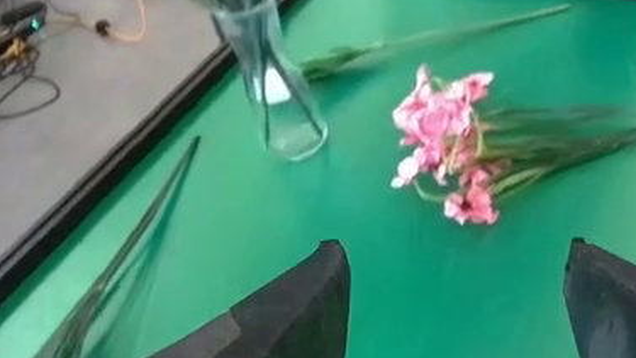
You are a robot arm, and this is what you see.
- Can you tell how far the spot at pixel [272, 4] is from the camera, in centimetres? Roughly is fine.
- 40 cm from the camera.
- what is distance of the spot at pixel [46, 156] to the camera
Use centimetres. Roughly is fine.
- Approximately 205 cm.
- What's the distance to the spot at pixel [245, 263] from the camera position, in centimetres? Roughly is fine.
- Looks like 42 cm.
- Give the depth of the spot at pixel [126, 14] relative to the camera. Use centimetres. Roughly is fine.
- The depth is 264 cm.
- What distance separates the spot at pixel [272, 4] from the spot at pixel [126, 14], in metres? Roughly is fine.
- Roughly 2.47 m.
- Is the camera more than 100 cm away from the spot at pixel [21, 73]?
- yes
